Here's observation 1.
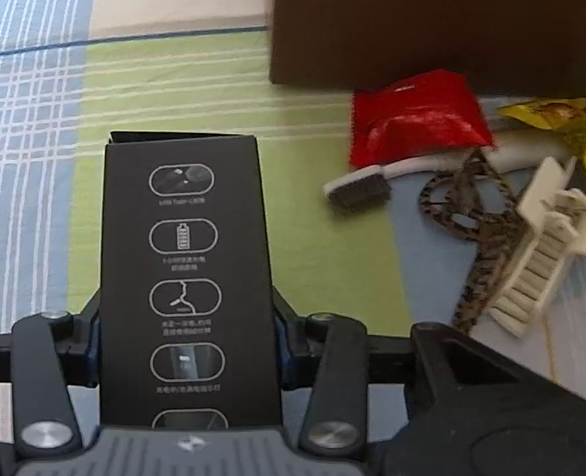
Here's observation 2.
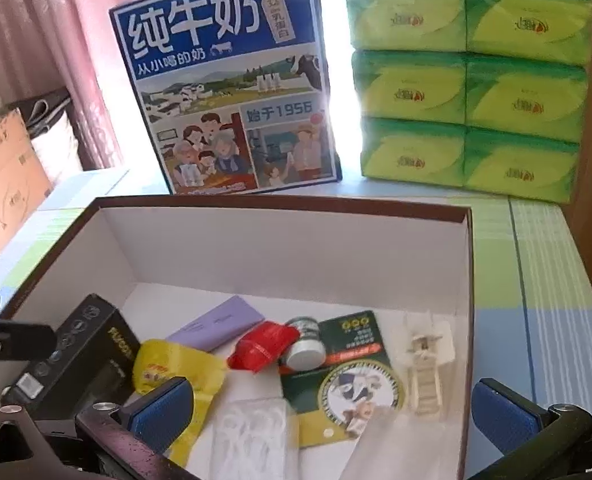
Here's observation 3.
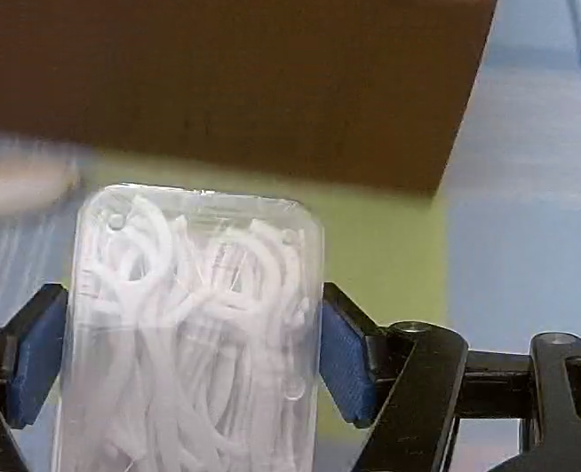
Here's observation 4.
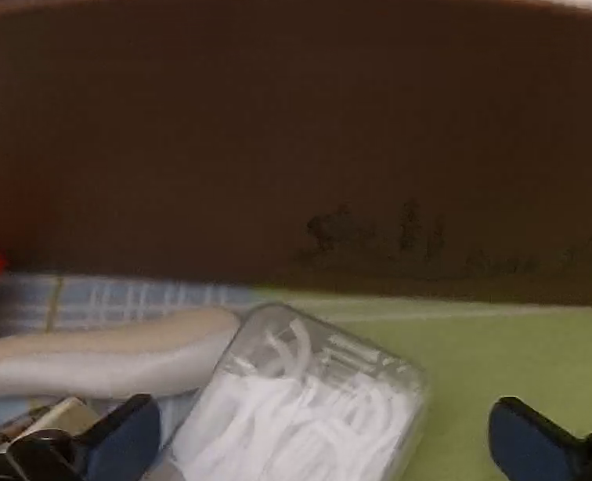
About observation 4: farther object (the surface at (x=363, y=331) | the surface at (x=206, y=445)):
surface at (x=363, y=331)
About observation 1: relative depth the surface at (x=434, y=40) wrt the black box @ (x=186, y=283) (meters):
0.092
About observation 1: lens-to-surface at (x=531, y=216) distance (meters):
0.184
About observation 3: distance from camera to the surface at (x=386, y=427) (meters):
0.075
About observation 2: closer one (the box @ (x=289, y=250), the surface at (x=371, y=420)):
surface at (x=371, y=420)
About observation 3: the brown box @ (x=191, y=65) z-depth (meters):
0.208
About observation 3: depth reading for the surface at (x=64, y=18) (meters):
0.195
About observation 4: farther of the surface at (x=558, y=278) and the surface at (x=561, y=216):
surface at (x=558, y=278)
